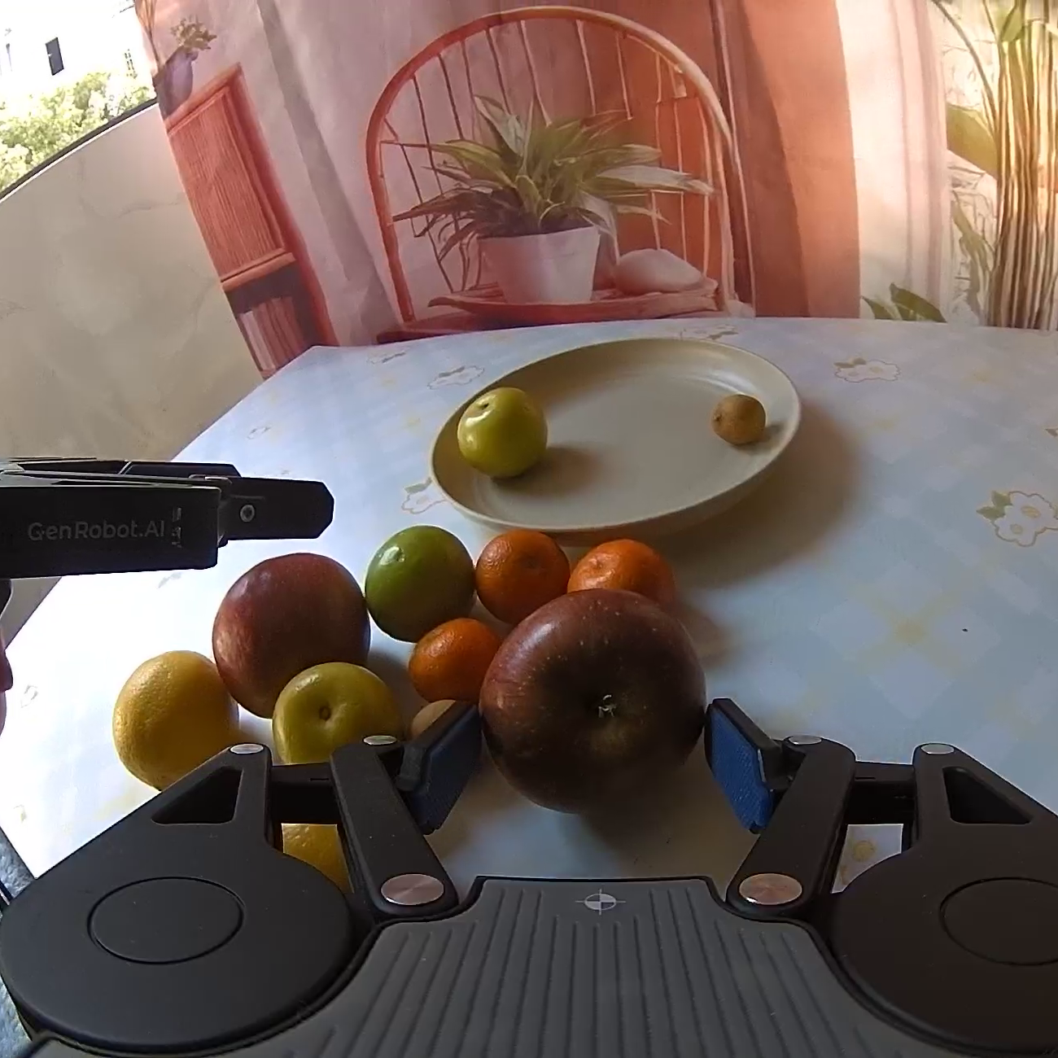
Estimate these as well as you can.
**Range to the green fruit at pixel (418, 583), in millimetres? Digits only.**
224

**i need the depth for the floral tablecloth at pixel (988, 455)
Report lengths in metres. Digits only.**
0.269

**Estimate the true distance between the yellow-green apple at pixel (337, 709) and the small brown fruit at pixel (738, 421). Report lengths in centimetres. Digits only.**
22.5

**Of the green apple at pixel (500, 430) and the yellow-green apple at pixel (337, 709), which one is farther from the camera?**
green apple

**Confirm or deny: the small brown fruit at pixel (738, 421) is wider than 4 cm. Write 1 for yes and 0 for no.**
0

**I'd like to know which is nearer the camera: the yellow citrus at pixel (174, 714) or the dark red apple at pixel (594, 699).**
dark red apple

